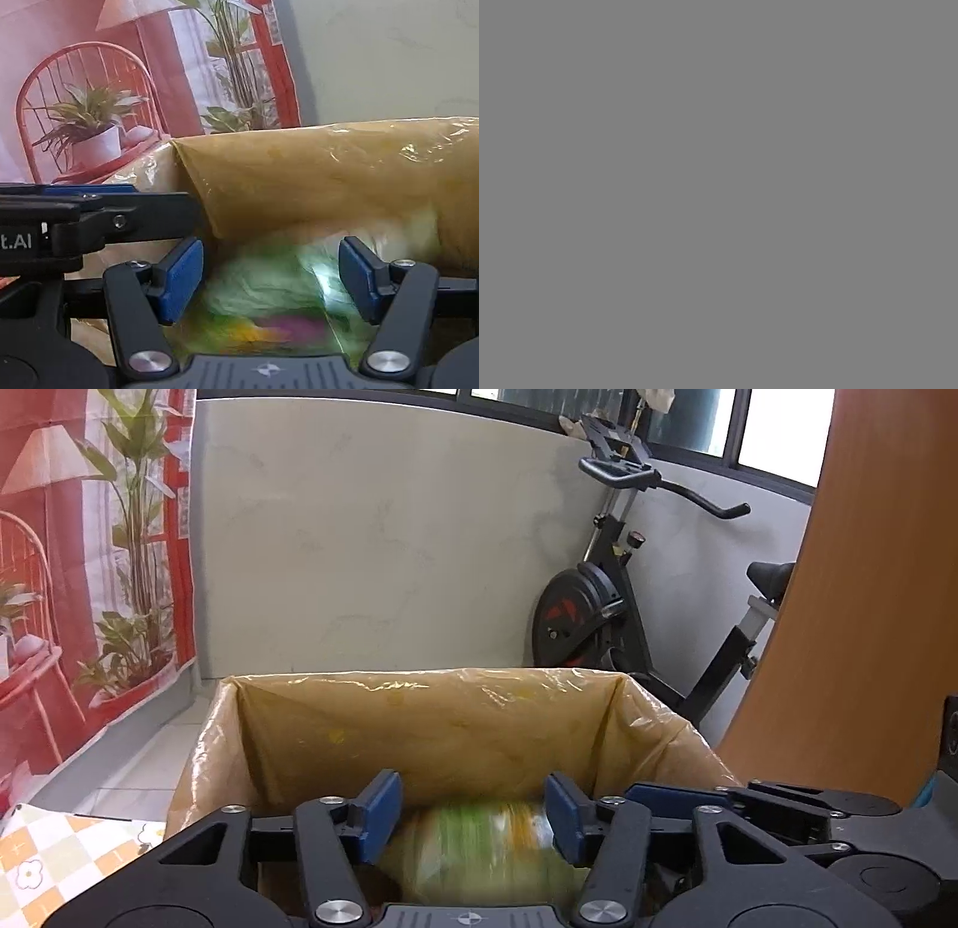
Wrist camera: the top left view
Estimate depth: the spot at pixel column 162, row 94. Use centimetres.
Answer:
112 cm
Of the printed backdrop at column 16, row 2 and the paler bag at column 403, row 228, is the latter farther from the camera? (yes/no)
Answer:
no
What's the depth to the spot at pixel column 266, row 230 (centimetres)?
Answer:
33 cm
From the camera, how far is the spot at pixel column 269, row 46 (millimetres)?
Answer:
1282 mm
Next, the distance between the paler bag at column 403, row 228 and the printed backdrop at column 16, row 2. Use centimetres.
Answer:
99 cm
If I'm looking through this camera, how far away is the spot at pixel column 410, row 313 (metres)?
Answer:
0.07 m
